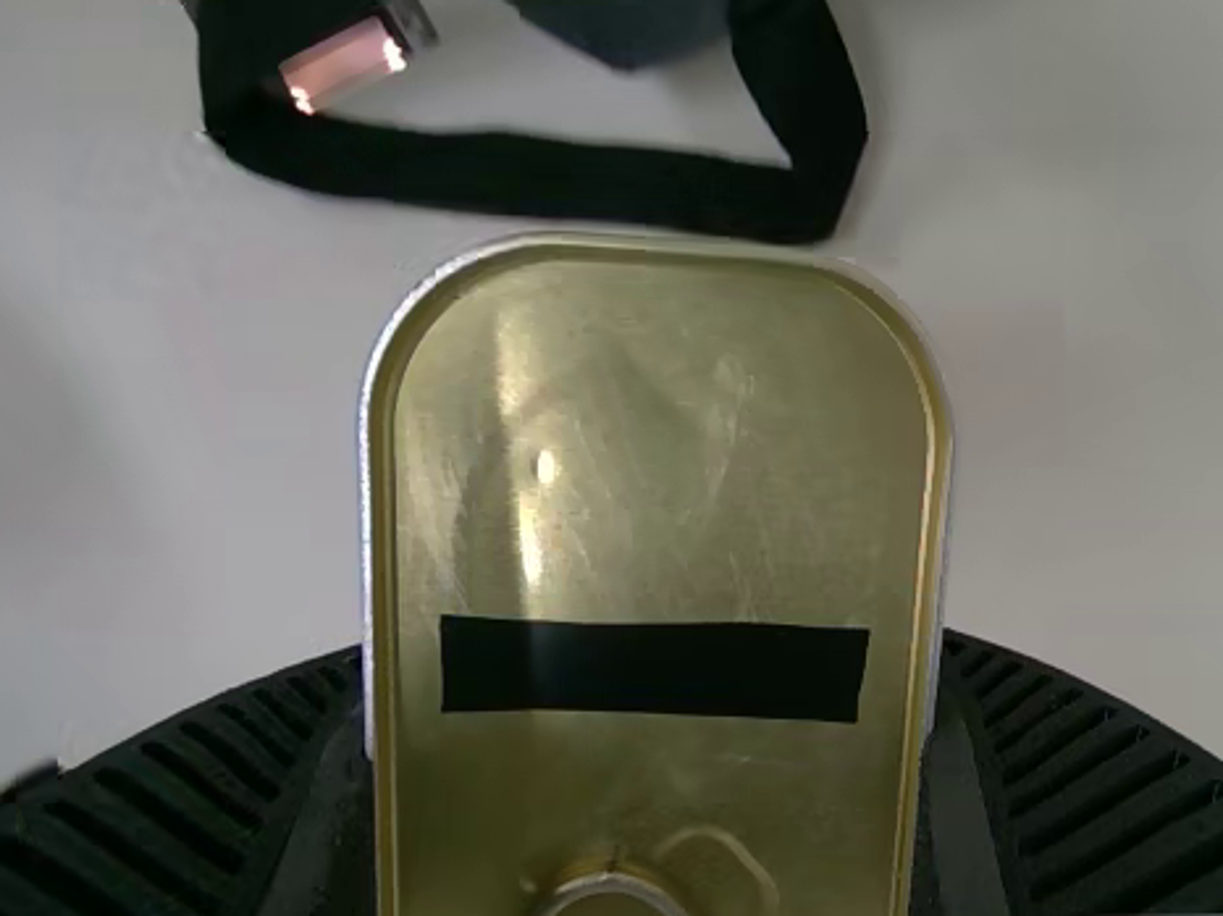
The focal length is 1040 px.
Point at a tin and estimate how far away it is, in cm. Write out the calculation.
Position in the image: (652, 515)
Opposite edges: (366, 716), (932, 716)
Size in the image = 932 - 366 = 566 px
True size ≈ 5.4 cm
Distance from the camera = focal length × true size / size in the image = 1040 × 5.4 / 566 = 9.9 cm
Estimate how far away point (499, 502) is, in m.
0.095
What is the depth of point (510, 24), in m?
0.291
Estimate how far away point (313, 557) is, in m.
0.267
